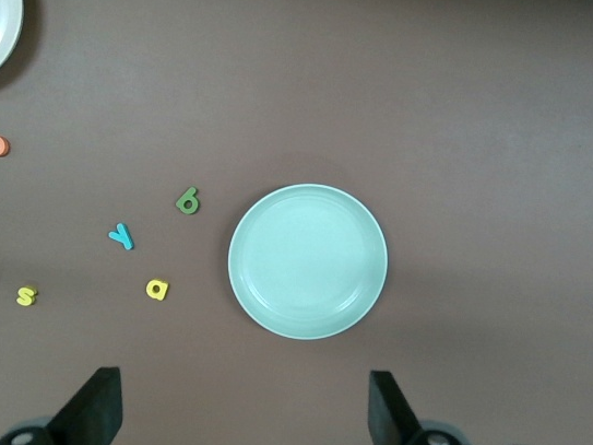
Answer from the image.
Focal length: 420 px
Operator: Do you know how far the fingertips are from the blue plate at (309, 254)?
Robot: 38.8 centimeters.
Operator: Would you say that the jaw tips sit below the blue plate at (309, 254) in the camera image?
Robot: Yes.
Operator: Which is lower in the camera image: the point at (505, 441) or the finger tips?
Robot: The point at (505, 441).
